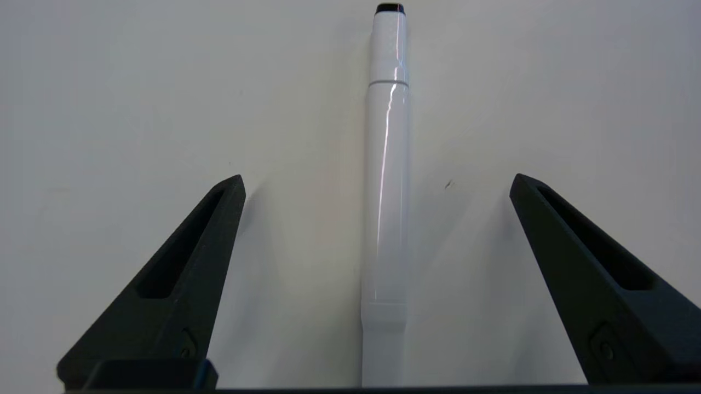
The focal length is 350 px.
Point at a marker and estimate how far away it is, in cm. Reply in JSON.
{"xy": [383, 302], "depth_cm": 12.1}
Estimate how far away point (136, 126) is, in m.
0.148
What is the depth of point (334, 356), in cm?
12.8
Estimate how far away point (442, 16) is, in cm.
15.5
